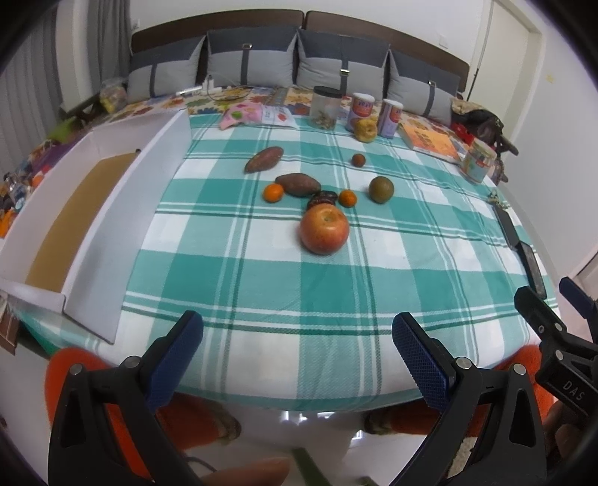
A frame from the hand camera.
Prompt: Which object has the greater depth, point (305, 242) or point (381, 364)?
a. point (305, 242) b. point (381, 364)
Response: a. point (305, 242)

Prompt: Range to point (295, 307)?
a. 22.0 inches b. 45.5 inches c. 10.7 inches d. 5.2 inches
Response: c. 10.7 inches

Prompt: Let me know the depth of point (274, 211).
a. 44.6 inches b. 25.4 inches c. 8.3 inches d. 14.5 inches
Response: d. 14.5 inches

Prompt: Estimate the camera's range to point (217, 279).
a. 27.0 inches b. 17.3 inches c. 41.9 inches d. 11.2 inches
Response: d. 11.2 inches

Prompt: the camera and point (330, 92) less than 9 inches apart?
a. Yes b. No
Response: b. No

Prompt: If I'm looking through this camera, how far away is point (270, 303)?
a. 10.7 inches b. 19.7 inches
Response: a. 10.7 inches

